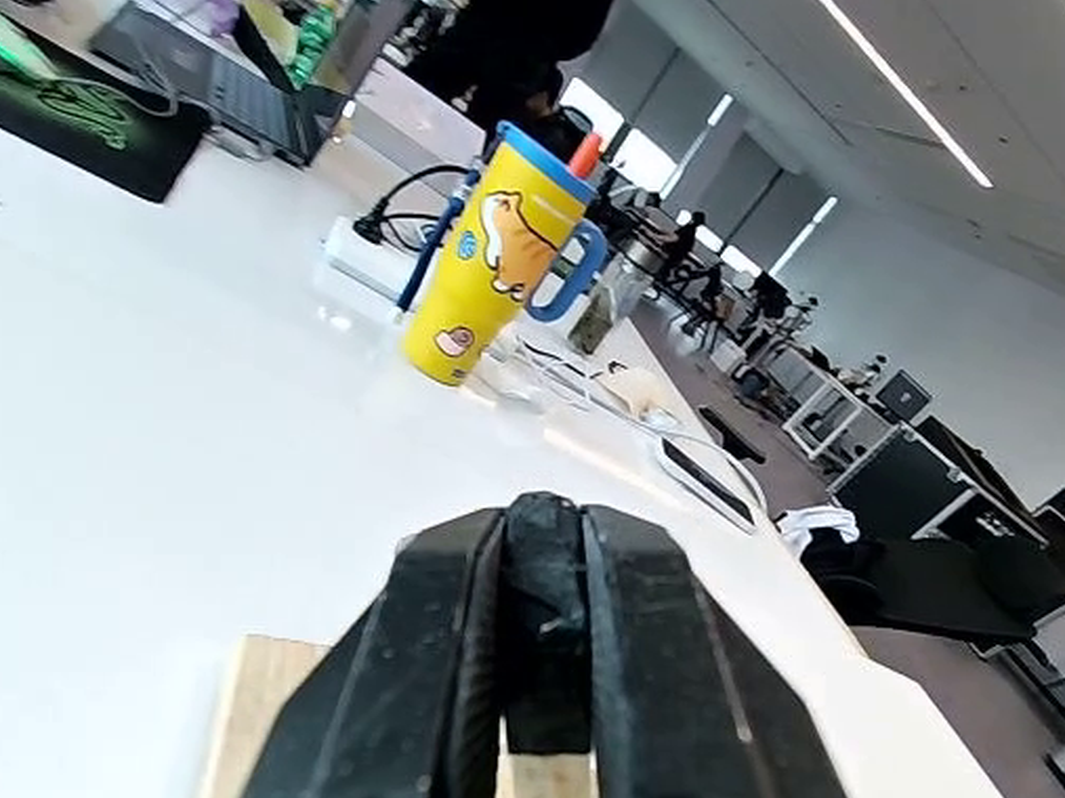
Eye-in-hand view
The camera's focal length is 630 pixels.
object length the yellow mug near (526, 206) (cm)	20
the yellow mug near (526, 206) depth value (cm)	50
